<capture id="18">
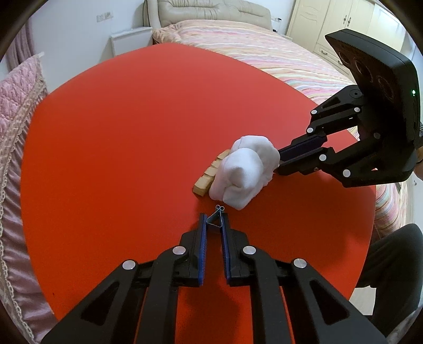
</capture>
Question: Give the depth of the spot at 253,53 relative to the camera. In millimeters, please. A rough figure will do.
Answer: 590 millimeters

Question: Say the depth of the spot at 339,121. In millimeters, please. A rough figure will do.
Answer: 122 millimeters

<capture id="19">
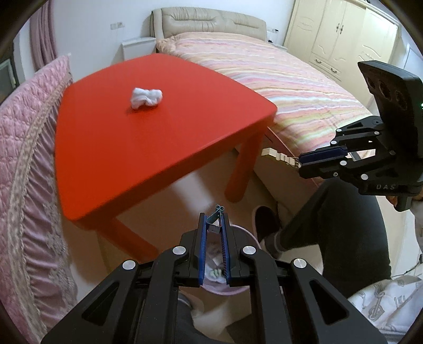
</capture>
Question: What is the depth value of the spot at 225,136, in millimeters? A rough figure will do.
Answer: 281 millimeters

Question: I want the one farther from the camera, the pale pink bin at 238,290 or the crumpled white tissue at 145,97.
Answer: The pale pink bin

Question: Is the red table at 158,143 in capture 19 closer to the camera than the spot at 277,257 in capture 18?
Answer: No

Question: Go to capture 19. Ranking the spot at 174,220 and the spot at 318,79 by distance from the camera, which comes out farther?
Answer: The spot at 318,79

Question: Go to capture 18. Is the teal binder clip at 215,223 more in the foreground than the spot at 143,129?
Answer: Yes

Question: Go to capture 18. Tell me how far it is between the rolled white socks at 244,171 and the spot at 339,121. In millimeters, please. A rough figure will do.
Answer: 122 millimeters

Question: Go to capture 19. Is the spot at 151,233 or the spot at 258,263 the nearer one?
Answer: The spot at 258,263

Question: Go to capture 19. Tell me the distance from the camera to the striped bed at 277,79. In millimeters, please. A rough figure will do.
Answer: 686 millimeters

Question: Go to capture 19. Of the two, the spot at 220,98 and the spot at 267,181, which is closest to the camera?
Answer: The spot at 220,98

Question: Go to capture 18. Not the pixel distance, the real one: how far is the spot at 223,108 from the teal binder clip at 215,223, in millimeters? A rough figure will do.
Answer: 157 millimeters

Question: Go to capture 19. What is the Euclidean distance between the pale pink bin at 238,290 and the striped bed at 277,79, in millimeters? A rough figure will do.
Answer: 920 millimeters

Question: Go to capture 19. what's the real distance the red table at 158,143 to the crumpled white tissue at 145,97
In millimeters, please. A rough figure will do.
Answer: 128 millimeters

